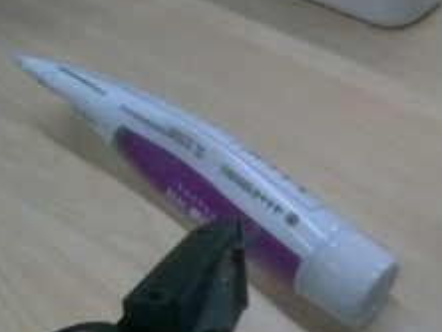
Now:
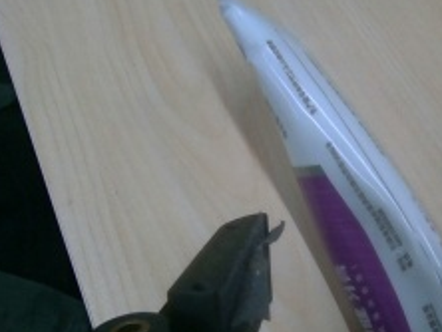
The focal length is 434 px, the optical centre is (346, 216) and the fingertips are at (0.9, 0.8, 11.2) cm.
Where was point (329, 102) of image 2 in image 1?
[116, 85]
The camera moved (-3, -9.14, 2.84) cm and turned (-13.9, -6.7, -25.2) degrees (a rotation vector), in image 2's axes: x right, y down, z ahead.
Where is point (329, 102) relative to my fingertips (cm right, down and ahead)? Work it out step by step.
Match in image 1: (116, 85)
Lens distortion: small
Without the rotation = (116, 85) rotated by (13.9, 6.7, 25.2) degrees = (256, -116)
Disparity in y = -116 - 102 = -218 px
Pixels from centre = -116 - 216 = -332 px
Depth = (focal length * move down - pixels from centre * move ahead) / disparity = (434 * (-9.14) - (-332) * 2.84) / (-218) = (-3966.76 - (-942.88)) / (-218) = -3023.88 / (-218) = 13.9 cm
Right of the camera = (x - centre x) * depth / focal length = (329 - 346) * 13.9 / 434 = -0.5 cm
Down from the camera = (y - centre y) * depth / focal length = (102 - 216) * 13.9 / 434 = -3.7 cm
From the fingertips = (right, down, depth) - fingertips = (-0.5, -3.7, 13.9) - (0.9, 0.8, 11.2) = (-1.4, -4.5, 2.7) cm
Between the fingers? no
